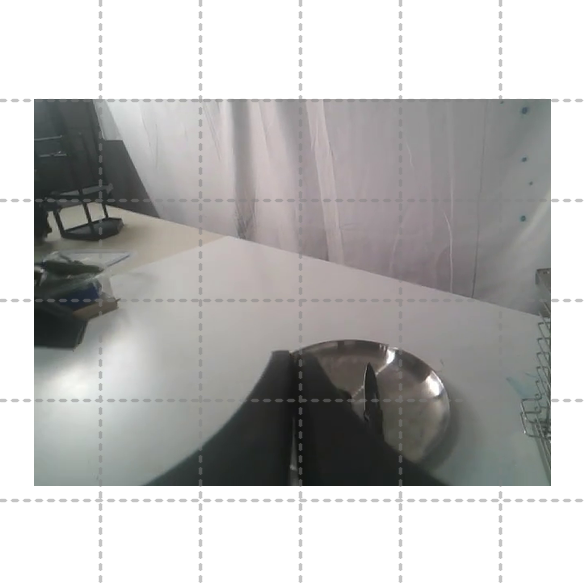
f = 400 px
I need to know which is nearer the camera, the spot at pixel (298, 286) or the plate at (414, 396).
The plate at (414, 396).

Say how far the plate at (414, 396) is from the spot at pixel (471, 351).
About 14.8 cm.

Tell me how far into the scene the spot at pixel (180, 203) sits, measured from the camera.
Its depth is about 152.3 cm.

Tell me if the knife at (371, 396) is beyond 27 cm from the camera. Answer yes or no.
Yes.

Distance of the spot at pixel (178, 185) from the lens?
It's 148.2 cm away.

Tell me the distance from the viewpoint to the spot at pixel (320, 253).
The camera is 112.3 cm from the spot at pixel (320, 253).

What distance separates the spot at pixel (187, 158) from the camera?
Maybe 136.8 cm.

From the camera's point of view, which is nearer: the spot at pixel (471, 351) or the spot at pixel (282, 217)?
The spot at pixel (471, 351) is closer.

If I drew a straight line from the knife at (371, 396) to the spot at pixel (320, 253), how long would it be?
~63.5 cm

